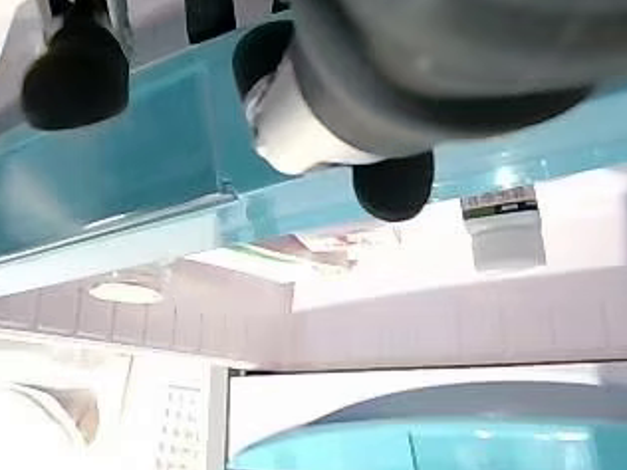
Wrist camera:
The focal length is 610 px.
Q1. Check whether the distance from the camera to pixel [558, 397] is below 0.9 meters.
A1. Yep

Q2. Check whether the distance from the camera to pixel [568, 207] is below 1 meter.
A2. Yep

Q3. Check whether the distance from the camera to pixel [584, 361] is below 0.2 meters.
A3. Nope

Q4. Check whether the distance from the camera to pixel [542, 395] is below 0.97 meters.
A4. Yep

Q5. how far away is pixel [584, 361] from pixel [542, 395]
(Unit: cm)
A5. 3.3

